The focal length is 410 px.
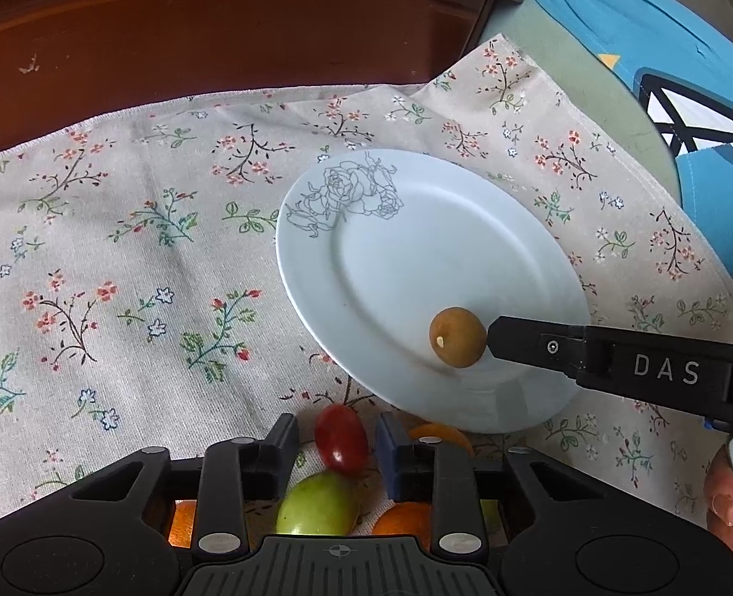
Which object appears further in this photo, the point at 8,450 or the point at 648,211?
the point at 648,211

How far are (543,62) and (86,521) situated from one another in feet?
1.363

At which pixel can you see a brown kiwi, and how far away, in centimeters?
(457, 336), 19.1 centimeters

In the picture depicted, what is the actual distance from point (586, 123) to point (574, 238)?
9.8 cm

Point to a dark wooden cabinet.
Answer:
(208, 32)

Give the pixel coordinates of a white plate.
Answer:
[412,253]

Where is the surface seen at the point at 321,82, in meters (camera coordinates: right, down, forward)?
(-0.036, -0.182, 0.311)

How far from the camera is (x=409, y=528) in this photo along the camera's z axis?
12.9cm

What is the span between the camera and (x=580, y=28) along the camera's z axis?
25.7 centimetres

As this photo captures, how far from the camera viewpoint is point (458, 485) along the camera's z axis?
7.9 cm

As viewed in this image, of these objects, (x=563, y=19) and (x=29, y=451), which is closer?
(x=29, y=451)

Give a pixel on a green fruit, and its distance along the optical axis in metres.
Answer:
[318,503], 0.129 metres

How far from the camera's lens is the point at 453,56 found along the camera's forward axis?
13.58 inches

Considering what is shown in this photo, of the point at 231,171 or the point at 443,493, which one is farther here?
the point at 231,171

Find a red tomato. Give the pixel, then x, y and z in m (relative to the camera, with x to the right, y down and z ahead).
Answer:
(340, 438), at (-0.009, 0.052, 0.146)

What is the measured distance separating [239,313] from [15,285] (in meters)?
0.125

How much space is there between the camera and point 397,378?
178 mm

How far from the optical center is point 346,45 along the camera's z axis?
28.9cm

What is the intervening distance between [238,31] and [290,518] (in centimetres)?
29.3

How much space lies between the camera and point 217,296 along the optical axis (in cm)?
19.1

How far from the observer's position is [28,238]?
0.170m

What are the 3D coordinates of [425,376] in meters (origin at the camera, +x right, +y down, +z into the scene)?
(0.027, 0.036, 0.186)

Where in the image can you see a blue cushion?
[671, 71]
